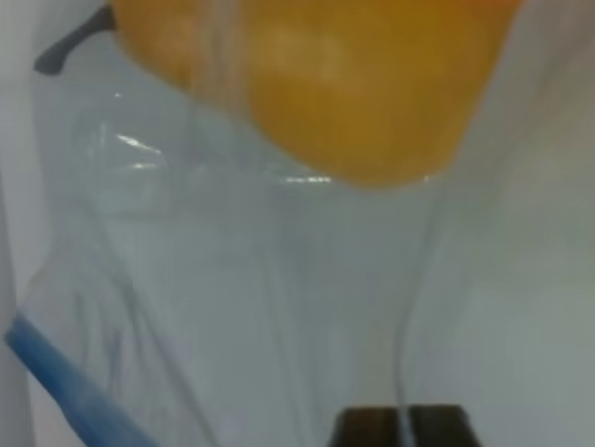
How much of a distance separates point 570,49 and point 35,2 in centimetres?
46.5

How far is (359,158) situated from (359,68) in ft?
0.080

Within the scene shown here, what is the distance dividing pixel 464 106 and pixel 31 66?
483 millimetres

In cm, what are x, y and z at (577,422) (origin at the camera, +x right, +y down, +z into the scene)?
(7.0, 5.0, 27.0)

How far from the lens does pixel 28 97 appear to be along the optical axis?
2.258 feet

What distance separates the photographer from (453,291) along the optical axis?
0.994 feet

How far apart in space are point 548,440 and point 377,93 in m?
0.109

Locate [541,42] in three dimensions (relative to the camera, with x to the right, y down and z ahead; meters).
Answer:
(0.053, -0.039, 0.235)

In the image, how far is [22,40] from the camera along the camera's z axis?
2.239 ft

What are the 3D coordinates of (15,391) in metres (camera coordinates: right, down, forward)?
(-0.202, 0.121, 0.810)

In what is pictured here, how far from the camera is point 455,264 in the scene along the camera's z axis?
29.9 cm

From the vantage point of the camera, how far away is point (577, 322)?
0.869 ft

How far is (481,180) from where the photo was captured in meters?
0.284

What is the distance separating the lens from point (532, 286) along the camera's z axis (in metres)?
0.278

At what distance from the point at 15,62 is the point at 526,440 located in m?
0.503

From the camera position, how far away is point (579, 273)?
262 millimetres

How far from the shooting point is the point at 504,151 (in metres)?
0.274
